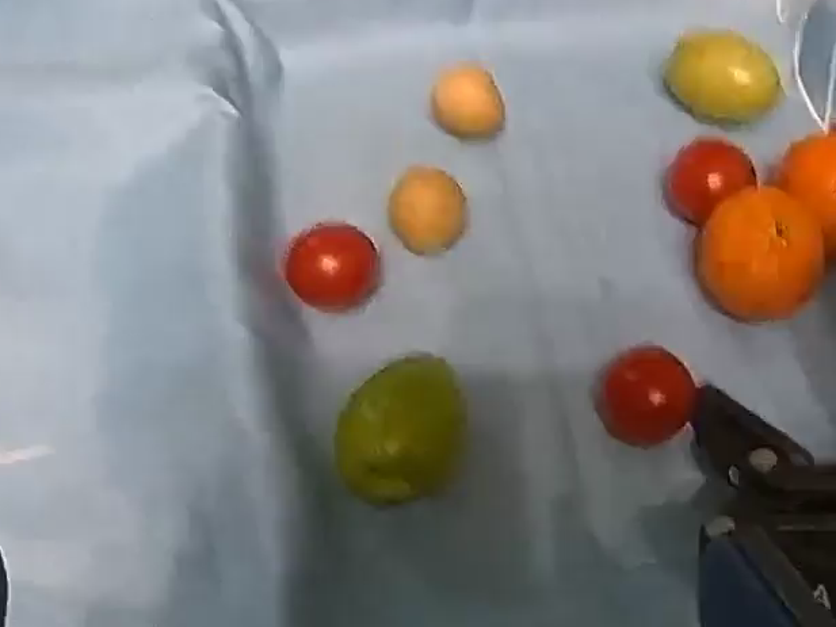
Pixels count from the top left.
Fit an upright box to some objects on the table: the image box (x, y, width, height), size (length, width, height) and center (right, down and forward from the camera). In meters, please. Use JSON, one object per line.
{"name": "green fruit", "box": [335, 355, 132, 151], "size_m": [0.041, 0.030, 0.024], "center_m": [-0.004, 0.033, 0.218]}
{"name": "red cherry tomato", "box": [283, 222, 96, 89], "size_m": [0.025, 0.020, 0.019], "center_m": [-0.027, -0.011, 0.252]}
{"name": "small yellow fruit", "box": [388, 167, 79, 88], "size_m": [0.022, 0.021, 0.020], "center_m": [0.003, -0.030, 0.268]}

